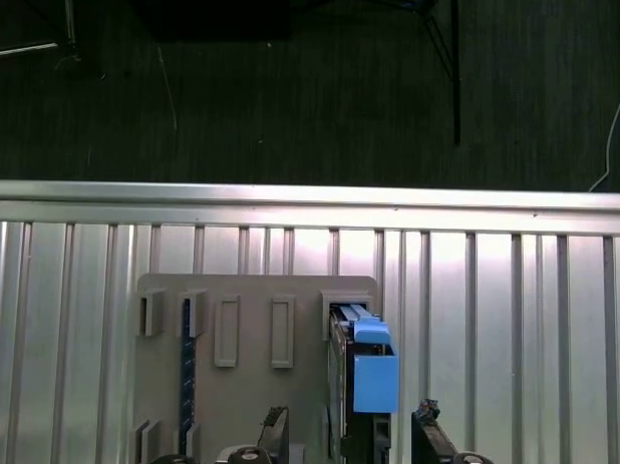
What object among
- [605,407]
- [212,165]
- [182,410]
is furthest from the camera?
[212,165]

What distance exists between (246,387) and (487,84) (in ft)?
3.820

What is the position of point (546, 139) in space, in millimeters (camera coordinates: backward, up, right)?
(-1147, 267, 684)

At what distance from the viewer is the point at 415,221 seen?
0.347 meters

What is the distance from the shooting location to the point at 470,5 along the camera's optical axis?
47.04 inches

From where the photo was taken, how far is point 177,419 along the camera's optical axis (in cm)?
32.8

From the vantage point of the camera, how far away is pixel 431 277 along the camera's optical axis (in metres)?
0.343

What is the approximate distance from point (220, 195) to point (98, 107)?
1063 millimetres

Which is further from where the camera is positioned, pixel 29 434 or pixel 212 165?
pixel 212 165

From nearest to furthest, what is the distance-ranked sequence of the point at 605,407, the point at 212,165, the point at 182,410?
the point at 182,410
the point at 605,407
the point at 212,165

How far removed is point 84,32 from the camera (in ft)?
3.964

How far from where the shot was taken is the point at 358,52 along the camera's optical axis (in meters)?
1.182

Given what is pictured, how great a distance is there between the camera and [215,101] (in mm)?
1174

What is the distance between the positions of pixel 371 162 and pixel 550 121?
1.761ft

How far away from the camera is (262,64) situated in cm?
118.2

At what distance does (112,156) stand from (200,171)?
272mm

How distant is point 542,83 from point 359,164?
23.44 inches

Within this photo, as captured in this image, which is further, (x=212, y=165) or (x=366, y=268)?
(x=212, y=165)

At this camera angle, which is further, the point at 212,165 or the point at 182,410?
the point at 212,165

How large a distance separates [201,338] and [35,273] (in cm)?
16.1

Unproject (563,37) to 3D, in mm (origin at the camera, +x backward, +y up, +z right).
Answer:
(-1183, 581, 756)

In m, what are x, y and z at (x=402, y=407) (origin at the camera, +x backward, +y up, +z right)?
(-0.335, -0.149, 0.079)

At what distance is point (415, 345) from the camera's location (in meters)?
0.339
